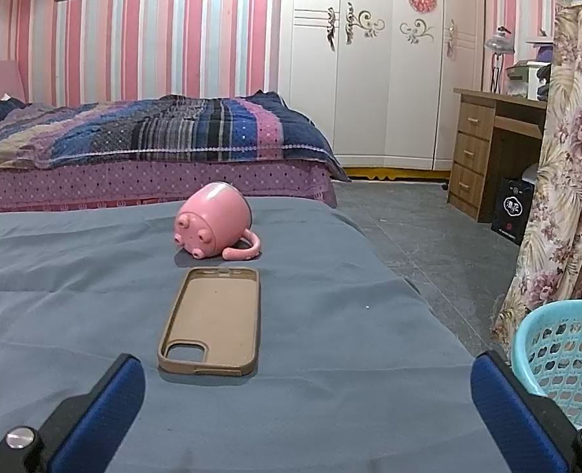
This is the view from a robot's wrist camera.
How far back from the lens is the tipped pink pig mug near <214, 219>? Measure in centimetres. ~43.8 centimetres.
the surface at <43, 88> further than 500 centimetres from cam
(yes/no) No.
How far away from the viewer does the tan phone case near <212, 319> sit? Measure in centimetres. ~33.5 centimetres.
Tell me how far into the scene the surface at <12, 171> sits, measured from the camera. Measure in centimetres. ~118.5 centimetres.
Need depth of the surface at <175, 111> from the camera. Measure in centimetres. ~162.6 centimetres.
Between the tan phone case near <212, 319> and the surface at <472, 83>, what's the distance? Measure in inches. ~120.1 inches.
